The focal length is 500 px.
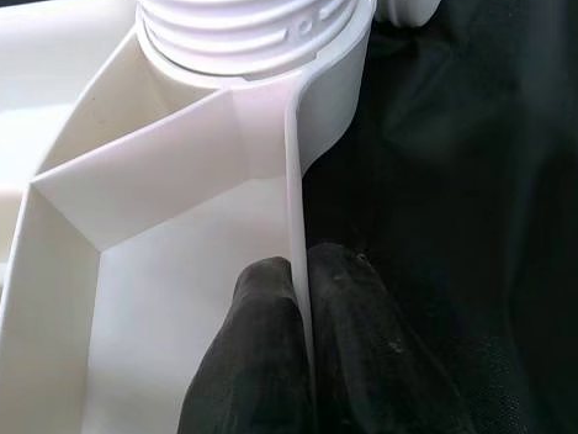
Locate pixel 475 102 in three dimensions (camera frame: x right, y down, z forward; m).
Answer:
(0.051, -0.031, 0.142)

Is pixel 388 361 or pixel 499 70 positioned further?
pixel 499 70

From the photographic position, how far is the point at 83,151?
0.435 feet

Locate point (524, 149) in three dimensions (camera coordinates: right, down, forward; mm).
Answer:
(60, -17, 133)

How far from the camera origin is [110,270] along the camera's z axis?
135 mm

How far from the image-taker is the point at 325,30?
10.2cm

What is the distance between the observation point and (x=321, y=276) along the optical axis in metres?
0.080

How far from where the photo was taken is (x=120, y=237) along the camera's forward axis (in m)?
0.137

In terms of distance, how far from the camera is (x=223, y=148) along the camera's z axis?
0.125 meters

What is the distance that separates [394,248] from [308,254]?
0.039 m

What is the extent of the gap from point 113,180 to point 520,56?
11.7 centimetres

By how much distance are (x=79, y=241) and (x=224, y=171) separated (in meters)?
0.043

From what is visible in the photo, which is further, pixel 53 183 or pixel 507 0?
pixel 507 0

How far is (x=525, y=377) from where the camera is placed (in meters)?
0.106

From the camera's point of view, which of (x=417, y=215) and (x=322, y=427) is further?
(x=417, y=215)

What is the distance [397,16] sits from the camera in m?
0.139

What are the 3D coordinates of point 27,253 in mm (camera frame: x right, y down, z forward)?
(-58, 8, 108)

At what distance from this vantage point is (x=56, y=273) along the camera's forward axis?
11.8cm

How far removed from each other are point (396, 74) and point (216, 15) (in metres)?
0.073

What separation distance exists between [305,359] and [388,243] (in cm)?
6.5

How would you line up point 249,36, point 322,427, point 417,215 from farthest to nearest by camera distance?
1. point 417,215
2. point 249,36
3. point 322,427

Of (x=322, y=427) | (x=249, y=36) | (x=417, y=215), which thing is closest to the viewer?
(x=322, y=427)

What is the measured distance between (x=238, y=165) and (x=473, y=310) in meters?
0.067
